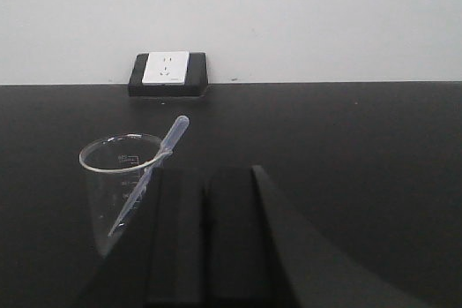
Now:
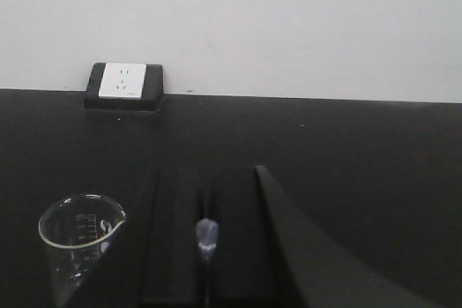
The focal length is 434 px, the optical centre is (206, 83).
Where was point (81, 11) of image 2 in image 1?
[124, 1]
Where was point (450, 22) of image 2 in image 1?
out of view
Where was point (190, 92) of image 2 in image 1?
[234, 80]
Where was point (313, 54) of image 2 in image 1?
[363, 33]
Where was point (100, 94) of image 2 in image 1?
[144, 81]
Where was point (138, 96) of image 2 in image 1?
[182, 81]
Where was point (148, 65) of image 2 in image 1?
[191, 53]
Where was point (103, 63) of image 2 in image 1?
[146, 54]
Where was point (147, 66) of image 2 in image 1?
[190, 54]
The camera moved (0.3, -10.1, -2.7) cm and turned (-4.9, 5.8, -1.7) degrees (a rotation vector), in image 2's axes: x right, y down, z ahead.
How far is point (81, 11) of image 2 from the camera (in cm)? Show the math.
In image 1: (124, 1)
Lens distortion: small
Corrected for the turn = (124, 1) rotated by (4.9, -5.8, 1.7) degrees = (78, -44)
Parallax in y = -44 − 11 = -55 px
Pixels from centre = -44 − 83 = -127 px
Depth = (focal length × move down − pixels from centre × move ahead) ÷ parallax = (434 × (-10.1) − (-127) × (-2.7)) ÷ (-55) = (-4383.4 − 342.9) ÷ (-55) = -4726.3 ÷ (-55) = 85.9 cm
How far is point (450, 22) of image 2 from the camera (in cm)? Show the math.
In image 1: out of view, so can't triangulate
Depth ≈ 83.3 cm
